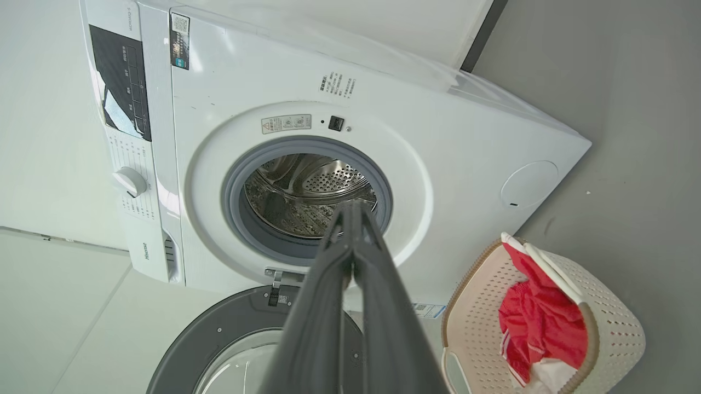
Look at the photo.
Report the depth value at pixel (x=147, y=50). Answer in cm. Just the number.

36

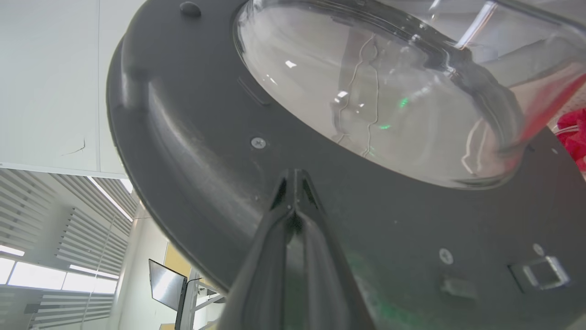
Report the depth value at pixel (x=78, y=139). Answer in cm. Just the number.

116

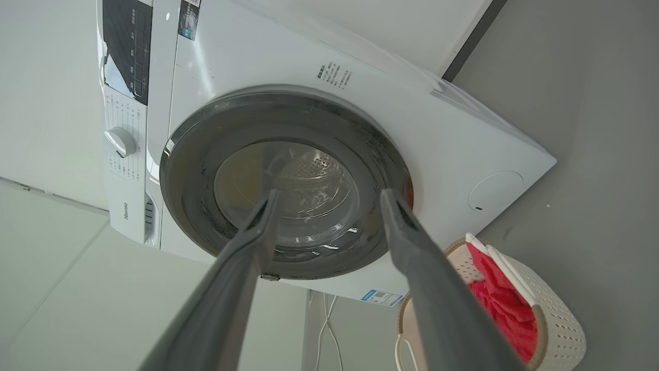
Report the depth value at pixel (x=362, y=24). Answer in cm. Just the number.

86

